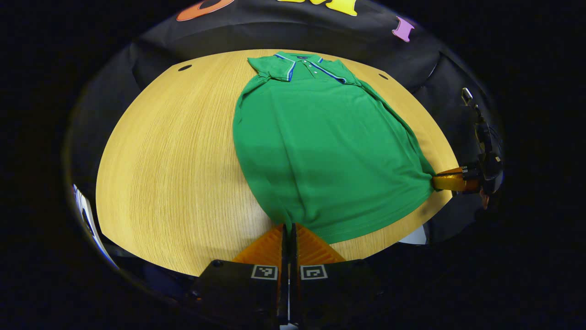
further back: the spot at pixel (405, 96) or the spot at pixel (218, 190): The spot at pixel (405, 96).
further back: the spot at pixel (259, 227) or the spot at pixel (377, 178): The spot at pixel (377, 178).
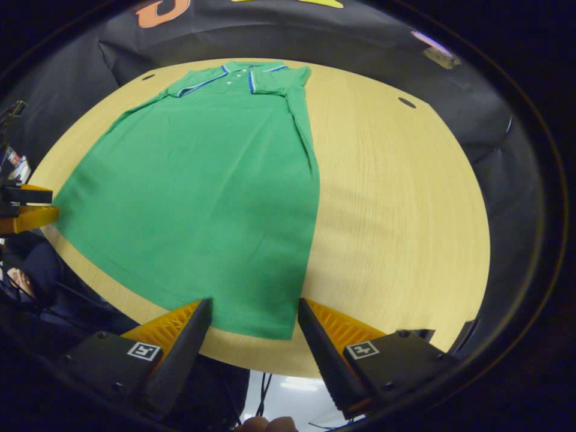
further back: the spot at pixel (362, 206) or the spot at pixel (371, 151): The spot at pixel (371, 151).
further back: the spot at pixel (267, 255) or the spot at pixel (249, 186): The spot at pixel (249, 186).
